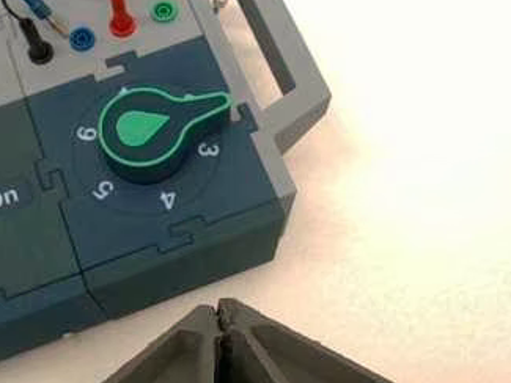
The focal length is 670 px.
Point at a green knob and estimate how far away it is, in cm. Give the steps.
Position in the image: (156, 123)
Endpoints: (98, 135), (206, 135)
Size in pixels = 206 - 98 = 108 px
Real size: about 5.2 cm
Distance = focal length * real size / size in pixels = 670 * 5.2 / 108 = 32.3 cm
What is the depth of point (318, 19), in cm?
45.0
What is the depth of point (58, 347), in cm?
38.8
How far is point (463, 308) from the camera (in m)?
0.382
